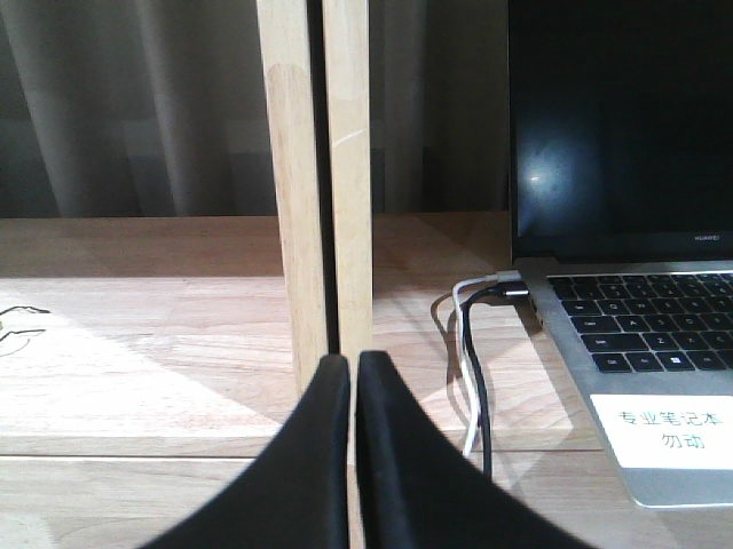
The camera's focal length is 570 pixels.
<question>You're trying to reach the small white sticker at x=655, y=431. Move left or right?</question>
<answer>right</answer>
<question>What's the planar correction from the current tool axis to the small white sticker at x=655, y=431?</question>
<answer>right by 0.162 m, then down by 0.129 m</answer>
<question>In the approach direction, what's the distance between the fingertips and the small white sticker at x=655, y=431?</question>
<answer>0.144 m</answer>
